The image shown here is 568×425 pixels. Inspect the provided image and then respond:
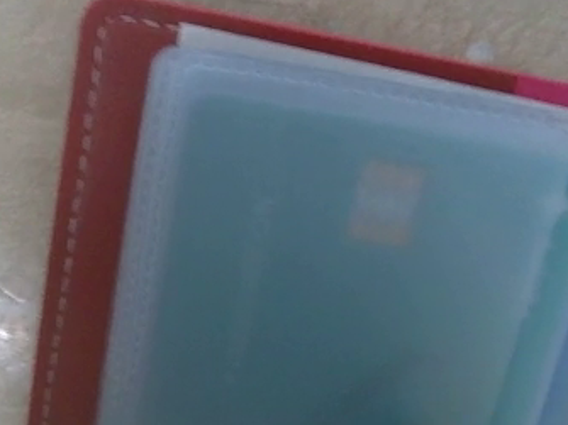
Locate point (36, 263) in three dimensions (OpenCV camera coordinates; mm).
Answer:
(-38, 8, 99)

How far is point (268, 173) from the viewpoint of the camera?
0.292ft

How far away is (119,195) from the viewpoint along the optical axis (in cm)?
9.1

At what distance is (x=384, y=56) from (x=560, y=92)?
0.024 m

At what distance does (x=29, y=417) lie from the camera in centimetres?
10.0

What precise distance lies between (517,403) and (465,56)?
49 millimetres

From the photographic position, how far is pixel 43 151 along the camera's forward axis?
9.6 centimetres

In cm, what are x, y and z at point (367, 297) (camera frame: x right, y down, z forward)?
(1.1, 1.2, 9.3)

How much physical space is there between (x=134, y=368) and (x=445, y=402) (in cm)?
4.5

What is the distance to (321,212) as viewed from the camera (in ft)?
0.295

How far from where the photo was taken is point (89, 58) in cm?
9.0

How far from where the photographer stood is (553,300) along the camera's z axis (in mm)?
94

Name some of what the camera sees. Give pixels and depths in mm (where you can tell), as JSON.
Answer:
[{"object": "clear sleeve", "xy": [199, 380]}, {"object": "teal card", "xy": [368, 276], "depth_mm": 92}]

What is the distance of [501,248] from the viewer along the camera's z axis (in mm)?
92

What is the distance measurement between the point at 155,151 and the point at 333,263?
28 millimetres
